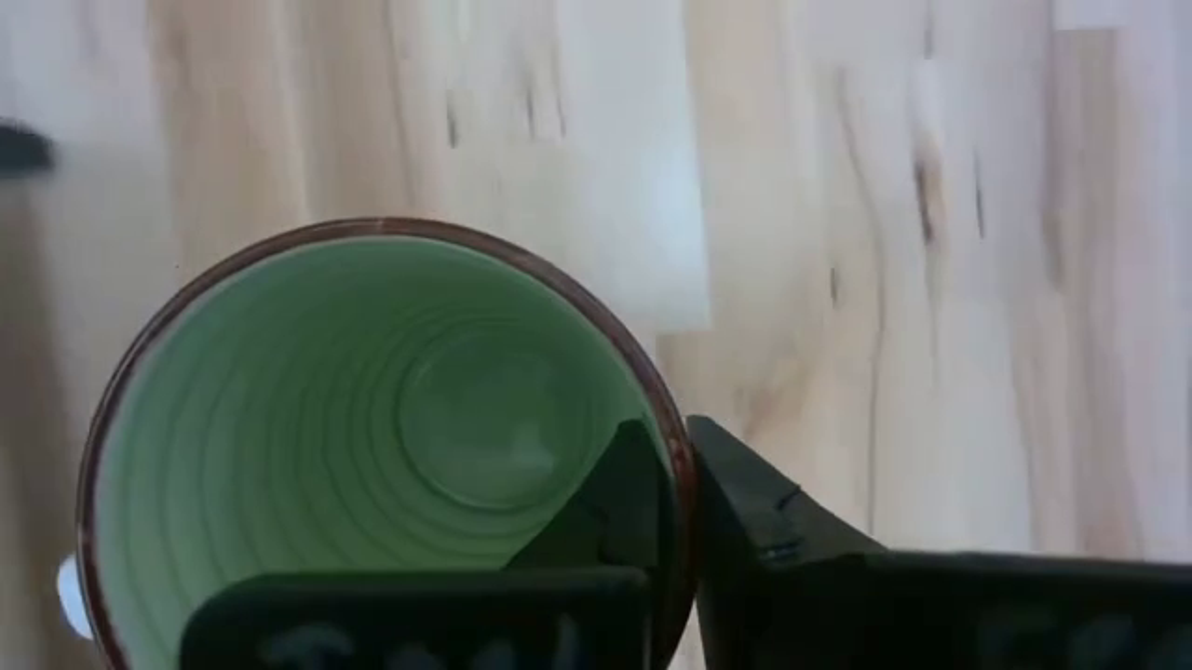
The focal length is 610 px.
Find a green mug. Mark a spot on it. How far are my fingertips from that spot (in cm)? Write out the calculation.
Where the fingertips would meet: pixel (656, 441), depth ≈ 10.9 cm
Green mug: pixel (375, 391), depth ≈ 14.2 cm
Forward = object depth - fingertip depth = 14.2 - 10.9 = 3.3 cm
Right of the fingertips ≈ -6.3 cm
Down from the fingertips ≈ -0.6 cm
Total distance = sqrt(forward^2 + right^2 + down^2) = sqrt(3.3^2 + (-6.3)^2 + (-0.6)^2) = 7.1 cm
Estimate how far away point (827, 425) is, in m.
0.22
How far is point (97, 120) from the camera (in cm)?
19.9
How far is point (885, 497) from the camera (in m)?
0.22
